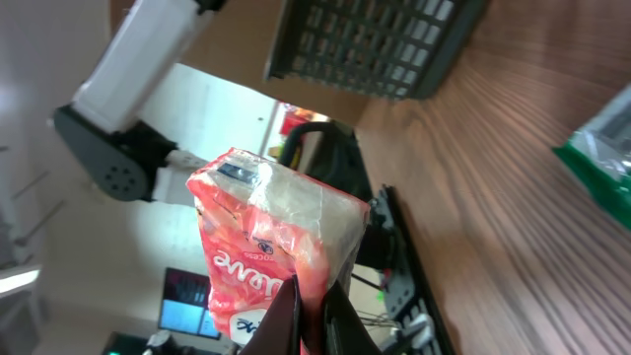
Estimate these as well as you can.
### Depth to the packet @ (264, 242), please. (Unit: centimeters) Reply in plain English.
9.0 cm or so.

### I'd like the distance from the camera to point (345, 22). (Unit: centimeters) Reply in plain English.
About 46.8 cm.

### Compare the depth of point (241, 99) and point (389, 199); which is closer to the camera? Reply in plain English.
Point (389, 199) is closest.

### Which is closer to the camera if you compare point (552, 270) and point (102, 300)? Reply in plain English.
Point (552, 270) sits closer.

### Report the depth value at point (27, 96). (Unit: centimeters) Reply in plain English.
Its depth is about 251.4 cm.

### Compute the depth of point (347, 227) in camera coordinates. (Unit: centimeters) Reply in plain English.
Somewhere near 8.6 cm.

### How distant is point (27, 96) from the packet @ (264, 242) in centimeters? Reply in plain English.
Just about 337.3 cm.

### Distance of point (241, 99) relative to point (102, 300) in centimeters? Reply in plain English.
~303.4 cm

